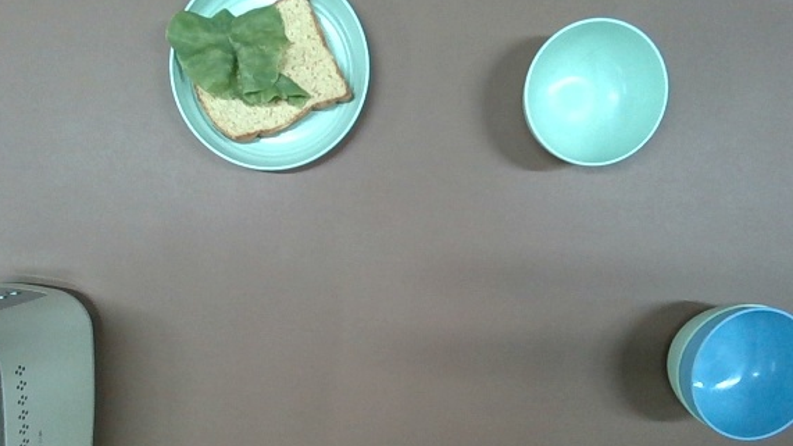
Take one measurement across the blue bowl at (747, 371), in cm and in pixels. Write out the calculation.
Real size ≈ 13.8 cm
Edge pixels: (729, 306), (729, 438)
Size in pixels = 438 − 306 = 132 px
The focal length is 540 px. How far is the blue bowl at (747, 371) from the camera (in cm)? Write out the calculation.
Depth = focal length × real size / size in pixels = 540 × 13.8 / 132 = 56.5 cm
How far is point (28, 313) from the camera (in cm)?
49.8
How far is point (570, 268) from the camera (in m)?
0.581
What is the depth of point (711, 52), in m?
0.549
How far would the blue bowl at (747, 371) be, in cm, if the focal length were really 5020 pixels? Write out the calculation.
Depth = focal length × real size / size in pixels = 5020 × 13.8 / 132 = 524.8 cm
